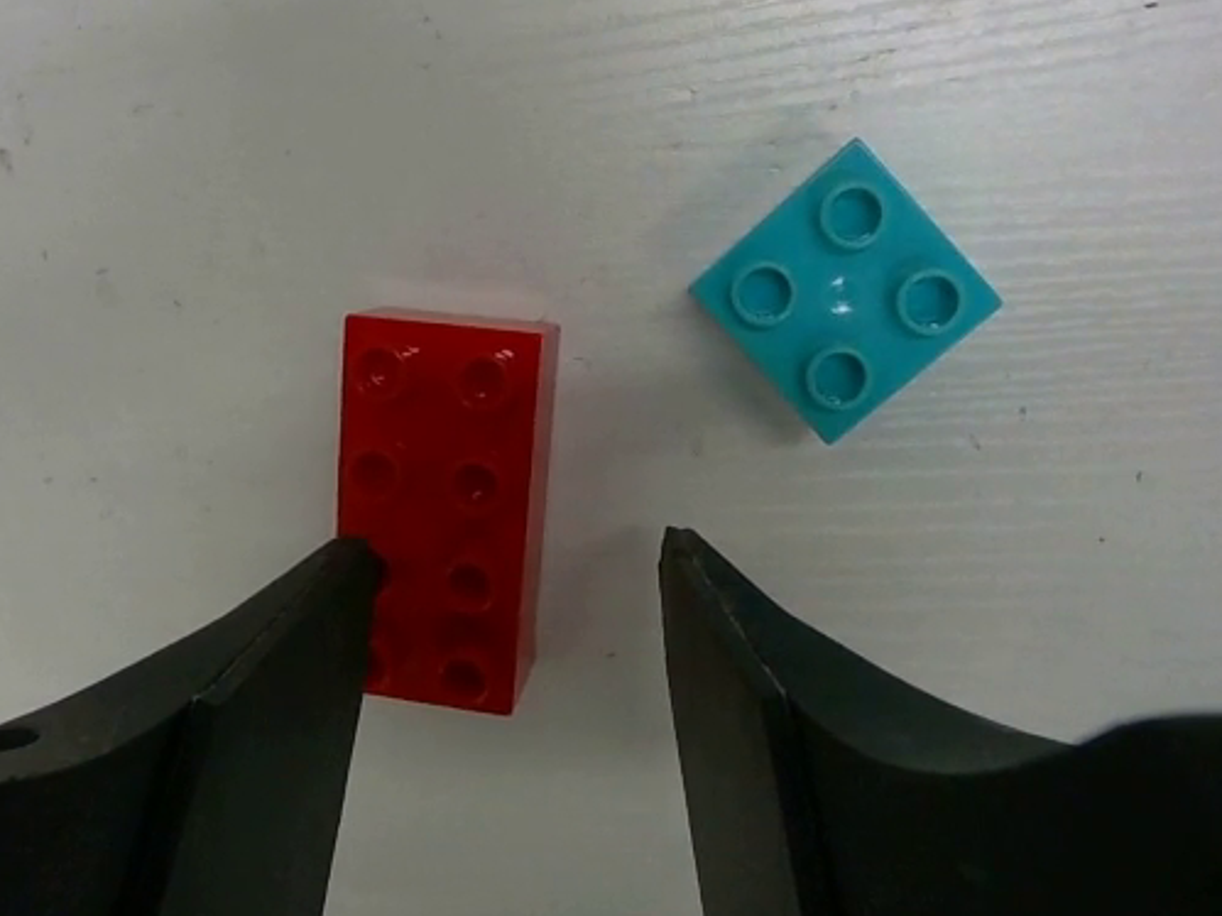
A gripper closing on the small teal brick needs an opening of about 3.1 centimetres.
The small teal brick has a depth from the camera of 13.7 centimetres.
